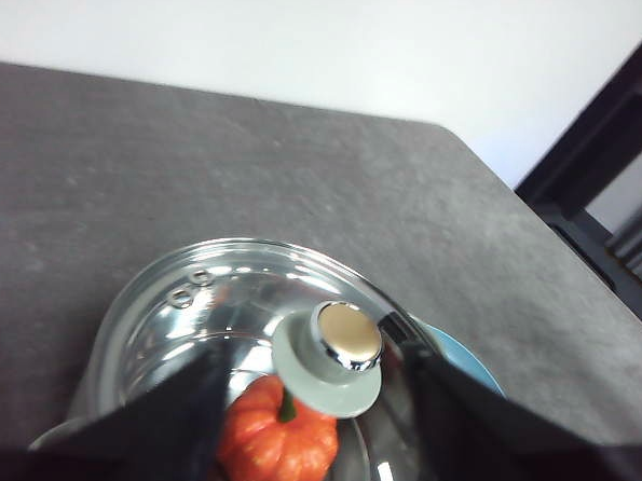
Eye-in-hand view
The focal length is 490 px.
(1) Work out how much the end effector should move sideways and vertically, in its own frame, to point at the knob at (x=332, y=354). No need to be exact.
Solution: Right by 7 mm; down by 63 mm.
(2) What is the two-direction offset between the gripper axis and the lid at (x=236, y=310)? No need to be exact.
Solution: Left by 62 mm; down by 95 mm.
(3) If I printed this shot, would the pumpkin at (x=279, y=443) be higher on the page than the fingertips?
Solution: No.
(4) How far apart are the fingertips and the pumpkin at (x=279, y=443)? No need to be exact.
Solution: Approximately 190 mm.
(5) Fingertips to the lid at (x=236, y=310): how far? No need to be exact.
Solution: Approximately 244 mm.
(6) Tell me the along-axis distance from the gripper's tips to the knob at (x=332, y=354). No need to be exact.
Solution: Approximately 102 mm.
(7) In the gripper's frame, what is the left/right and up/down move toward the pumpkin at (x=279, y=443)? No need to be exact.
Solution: Left by 24 mm; down by 141 mm.
